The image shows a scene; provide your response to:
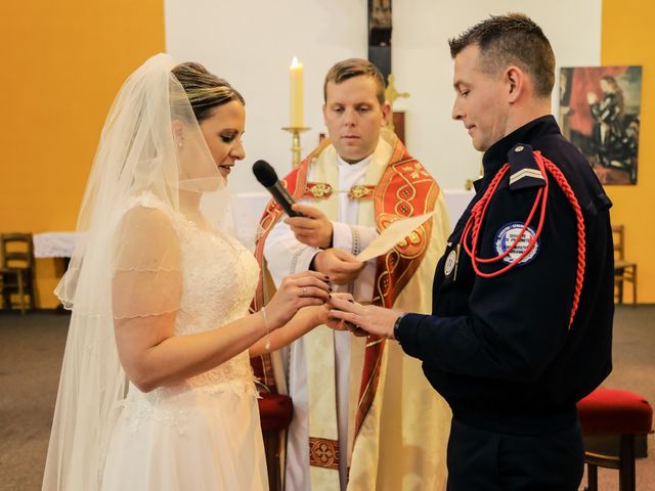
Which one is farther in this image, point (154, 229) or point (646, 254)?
point (646, 254)

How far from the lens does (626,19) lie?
7785 millimetres

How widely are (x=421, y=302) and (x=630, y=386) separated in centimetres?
314

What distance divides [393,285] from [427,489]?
0.79 m

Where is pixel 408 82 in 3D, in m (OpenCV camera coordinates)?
(0.87, -1.75, 7.35)

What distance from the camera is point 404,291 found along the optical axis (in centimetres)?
261

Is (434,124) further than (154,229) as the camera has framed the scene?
Yes

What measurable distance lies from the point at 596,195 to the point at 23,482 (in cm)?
327

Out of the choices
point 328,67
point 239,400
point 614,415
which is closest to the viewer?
point 239,400

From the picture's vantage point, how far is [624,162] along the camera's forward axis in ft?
25.9

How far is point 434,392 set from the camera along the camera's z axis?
263 centimetres

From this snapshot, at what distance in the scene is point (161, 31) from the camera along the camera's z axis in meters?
7.72

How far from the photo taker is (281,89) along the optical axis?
7340mm

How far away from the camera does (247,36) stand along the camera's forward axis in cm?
729

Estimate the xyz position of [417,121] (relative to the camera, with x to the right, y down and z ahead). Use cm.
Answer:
(96, -134, 736)

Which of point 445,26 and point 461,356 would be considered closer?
point 461,356

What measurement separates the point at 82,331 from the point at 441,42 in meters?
6.31

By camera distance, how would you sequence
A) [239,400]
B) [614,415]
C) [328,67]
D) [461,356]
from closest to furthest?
[461,356] → [239,400] → [614,415] → [328,67]

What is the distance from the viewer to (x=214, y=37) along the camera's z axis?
7.30 metres

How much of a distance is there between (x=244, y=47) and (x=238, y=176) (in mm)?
1372

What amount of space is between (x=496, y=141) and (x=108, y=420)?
1167mm

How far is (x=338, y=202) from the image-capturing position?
9.02ft

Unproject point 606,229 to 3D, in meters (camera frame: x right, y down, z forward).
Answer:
(0.60, -0.03, 1.47)
